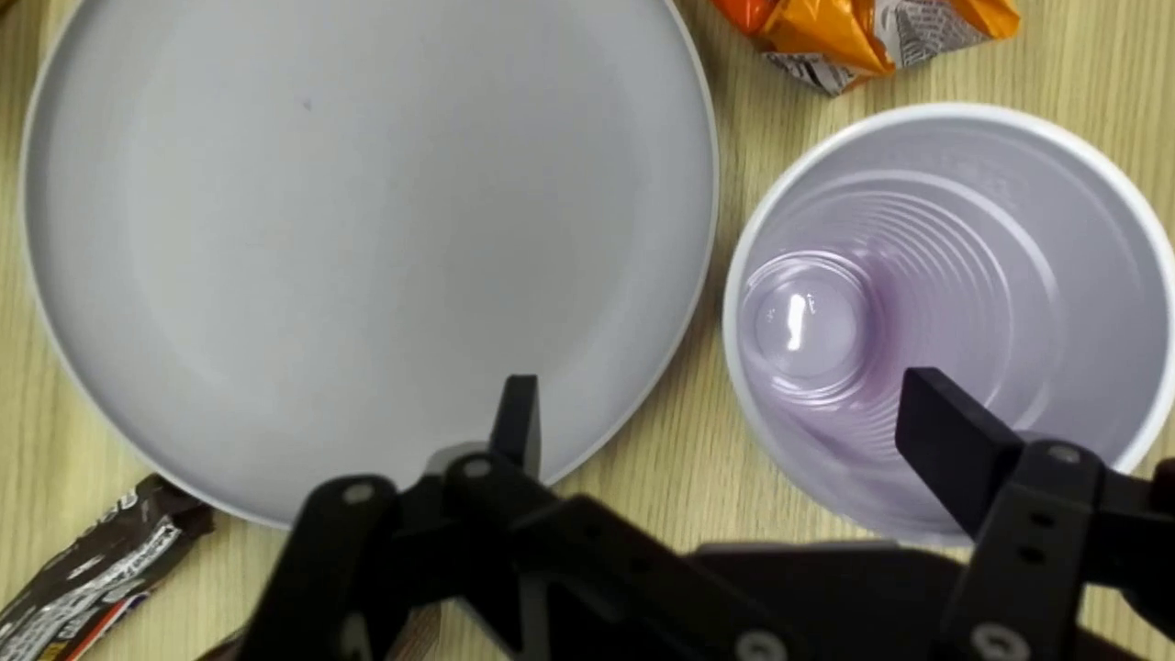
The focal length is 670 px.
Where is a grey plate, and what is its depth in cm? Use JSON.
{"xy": [366, 229], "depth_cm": 26.2}
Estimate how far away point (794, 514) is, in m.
0.255
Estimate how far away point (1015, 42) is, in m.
0.253
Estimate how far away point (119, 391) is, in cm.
25.8
